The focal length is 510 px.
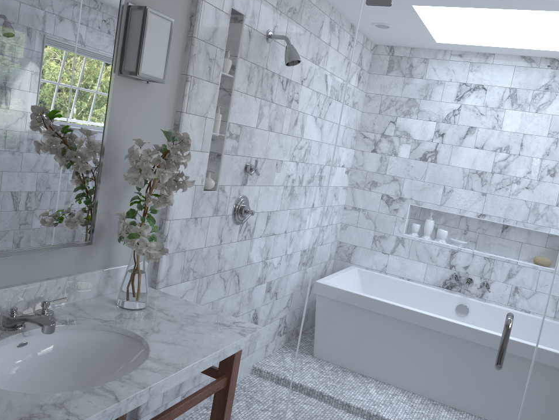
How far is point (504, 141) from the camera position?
5.99m

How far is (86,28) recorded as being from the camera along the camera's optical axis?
173 centimetres

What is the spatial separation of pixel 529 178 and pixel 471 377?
2.49 m

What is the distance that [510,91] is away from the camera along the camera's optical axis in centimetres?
620

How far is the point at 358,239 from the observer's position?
6063 mm

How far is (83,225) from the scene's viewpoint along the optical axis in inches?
74.8

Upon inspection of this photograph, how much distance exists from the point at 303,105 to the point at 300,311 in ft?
7.78

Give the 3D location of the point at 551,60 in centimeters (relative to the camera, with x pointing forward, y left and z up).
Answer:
(618, -328, 180)

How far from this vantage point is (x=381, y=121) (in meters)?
6.59

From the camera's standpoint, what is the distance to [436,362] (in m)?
4.58

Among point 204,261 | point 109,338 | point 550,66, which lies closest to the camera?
point 109,338

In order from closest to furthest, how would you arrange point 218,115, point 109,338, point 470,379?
point 109,338 → point 470,379 → point 218,115

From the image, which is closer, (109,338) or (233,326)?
(109,338)

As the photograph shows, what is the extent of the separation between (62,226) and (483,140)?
5.38m

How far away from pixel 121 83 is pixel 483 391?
3.98 metres

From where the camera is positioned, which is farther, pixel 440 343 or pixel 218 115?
pixel 218 115

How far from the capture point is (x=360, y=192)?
6.31 m

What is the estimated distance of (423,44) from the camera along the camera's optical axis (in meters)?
6.67

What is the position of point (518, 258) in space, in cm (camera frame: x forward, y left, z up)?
(553, -258, -52)

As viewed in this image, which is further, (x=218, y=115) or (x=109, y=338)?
(x=218, y=115)

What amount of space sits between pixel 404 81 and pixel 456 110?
810 mm

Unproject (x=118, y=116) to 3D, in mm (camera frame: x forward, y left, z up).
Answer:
(1977, 619, 357)

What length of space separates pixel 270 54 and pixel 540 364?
4219mm
